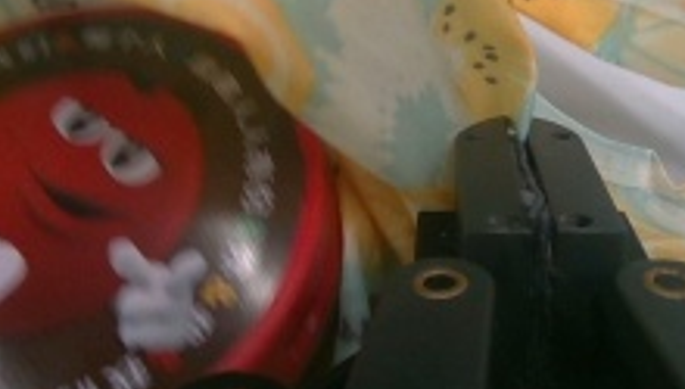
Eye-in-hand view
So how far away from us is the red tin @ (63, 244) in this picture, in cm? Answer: approx. 8.2 cm
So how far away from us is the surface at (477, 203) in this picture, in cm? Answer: approx. 8.0 cm
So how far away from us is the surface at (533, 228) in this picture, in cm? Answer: approx. 7.5 cm
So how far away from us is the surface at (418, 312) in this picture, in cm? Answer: approx. 6.6 cm
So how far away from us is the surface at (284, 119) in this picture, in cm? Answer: approx. 8.5 cm
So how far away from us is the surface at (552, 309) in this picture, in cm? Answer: approx. 7.4 cm
